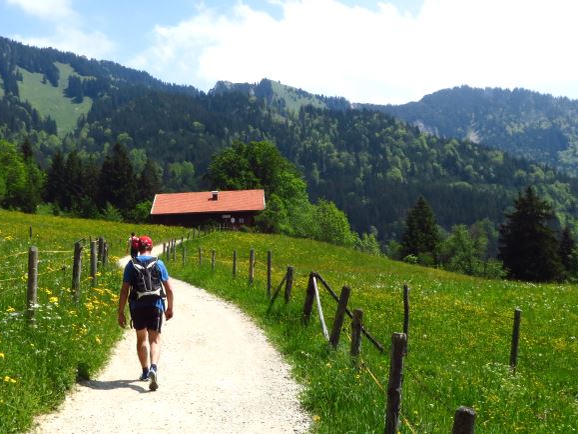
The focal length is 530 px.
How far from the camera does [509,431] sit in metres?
8.73

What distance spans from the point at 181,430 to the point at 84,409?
1.65 meters

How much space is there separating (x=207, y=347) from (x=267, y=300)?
6.12m

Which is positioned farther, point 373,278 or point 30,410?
point 373,278

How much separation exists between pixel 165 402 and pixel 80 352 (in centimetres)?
218

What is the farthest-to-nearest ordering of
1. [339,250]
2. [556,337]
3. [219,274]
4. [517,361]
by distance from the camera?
1. [339,250]
2. [219,274]
3. [556,337]
4. [517,361]

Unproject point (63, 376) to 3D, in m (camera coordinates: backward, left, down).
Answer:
(-8.47, 3.70, 2.61)

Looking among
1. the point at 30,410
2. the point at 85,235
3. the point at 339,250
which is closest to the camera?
the point at 30,410

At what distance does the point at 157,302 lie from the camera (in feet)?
31.9

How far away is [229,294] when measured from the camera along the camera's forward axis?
21.6 meters

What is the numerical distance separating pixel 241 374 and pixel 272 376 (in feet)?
2.10

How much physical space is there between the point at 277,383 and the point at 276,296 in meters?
7.24

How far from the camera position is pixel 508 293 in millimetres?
29349

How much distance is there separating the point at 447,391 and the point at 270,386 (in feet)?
11.8

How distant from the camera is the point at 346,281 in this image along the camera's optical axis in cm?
3216

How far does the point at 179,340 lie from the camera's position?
1366cm

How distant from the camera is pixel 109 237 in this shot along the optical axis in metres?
48.9

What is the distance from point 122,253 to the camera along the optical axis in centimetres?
3950

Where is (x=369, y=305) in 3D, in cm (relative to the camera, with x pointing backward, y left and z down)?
(-2228, -338, 372)

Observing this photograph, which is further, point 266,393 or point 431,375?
point 431,375

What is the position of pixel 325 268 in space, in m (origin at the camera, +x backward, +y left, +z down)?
(-48.48, -3.36, 4.73)

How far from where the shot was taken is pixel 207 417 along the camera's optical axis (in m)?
8.11

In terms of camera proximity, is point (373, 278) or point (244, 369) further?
point (373, 278)
